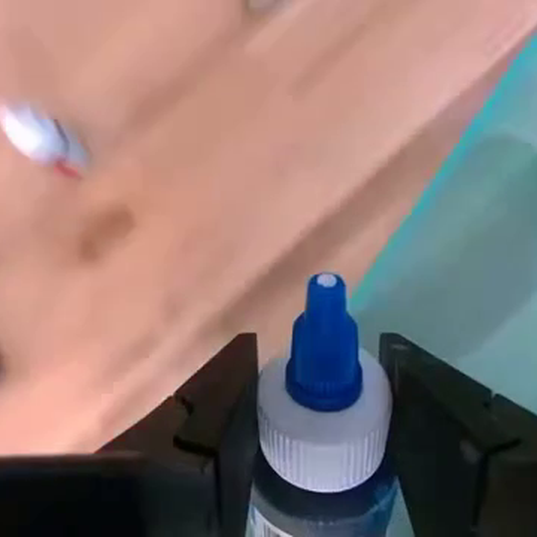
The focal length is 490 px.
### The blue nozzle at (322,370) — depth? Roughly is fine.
Close to 8 centimetres.

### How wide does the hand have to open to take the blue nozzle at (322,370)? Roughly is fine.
I'd say 1 centimetre.

